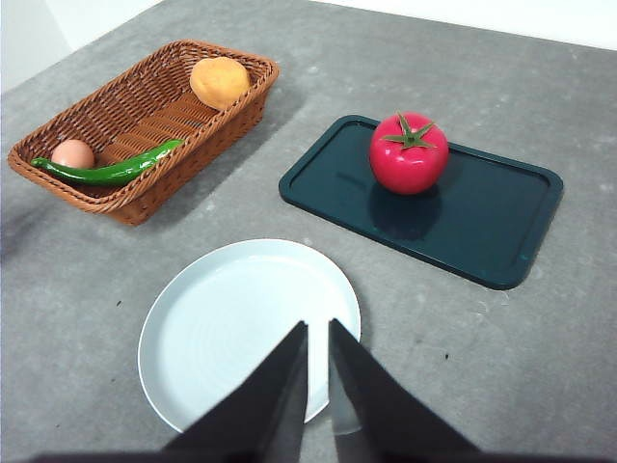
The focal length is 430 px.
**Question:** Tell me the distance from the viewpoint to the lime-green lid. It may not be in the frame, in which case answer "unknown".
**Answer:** unknown

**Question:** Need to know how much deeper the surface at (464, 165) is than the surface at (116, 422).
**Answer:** 141 mm.

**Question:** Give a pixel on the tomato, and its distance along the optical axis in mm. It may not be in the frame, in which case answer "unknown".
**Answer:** (408, 152), 415 mm

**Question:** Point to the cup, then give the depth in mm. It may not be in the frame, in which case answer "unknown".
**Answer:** unknown

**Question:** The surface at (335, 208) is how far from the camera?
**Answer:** 459 mm.

